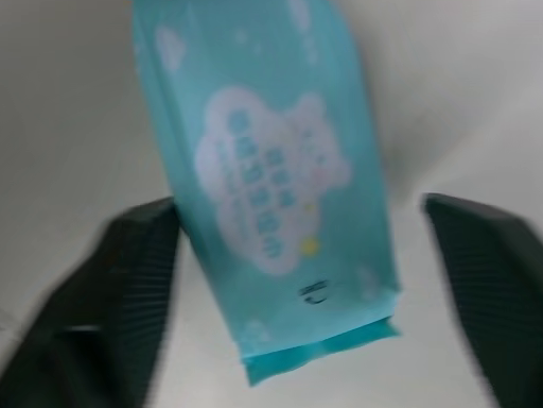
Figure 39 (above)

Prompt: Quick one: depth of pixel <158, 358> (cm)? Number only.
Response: 8.4

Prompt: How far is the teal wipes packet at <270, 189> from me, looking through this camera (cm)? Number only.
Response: 8.3

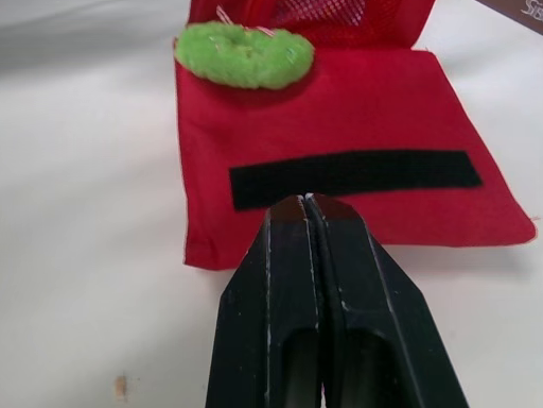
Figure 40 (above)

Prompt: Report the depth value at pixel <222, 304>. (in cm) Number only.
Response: 6.5

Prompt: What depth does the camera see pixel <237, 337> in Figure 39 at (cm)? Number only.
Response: 9.4

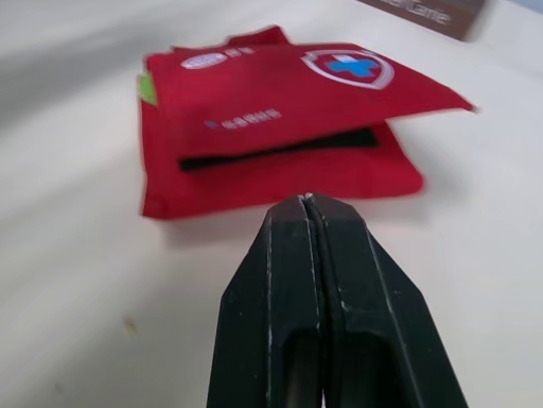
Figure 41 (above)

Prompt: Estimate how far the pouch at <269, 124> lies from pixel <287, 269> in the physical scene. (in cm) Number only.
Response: 18.5

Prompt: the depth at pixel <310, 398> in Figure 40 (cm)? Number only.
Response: 6.4

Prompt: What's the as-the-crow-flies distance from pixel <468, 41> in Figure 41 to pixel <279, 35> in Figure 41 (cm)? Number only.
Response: 27.2

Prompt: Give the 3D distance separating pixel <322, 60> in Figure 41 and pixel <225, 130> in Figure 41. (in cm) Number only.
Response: 9.8

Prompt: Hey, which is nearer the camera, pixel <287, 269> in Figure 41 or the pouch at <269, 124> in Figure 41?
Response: pixel <287, 269> in Figure 41

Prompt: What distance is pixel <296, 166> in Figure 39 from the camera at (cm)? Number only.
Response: 8.2

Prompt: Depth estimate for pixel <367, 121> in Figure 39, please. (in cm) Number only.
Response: 8.4

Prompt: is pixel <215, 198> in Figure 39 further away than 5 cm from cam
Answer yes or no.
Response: Yes

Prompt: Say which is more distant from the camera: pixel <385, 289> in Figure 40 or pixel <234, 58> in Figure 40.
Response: pixel <234, 58> in Figure 40

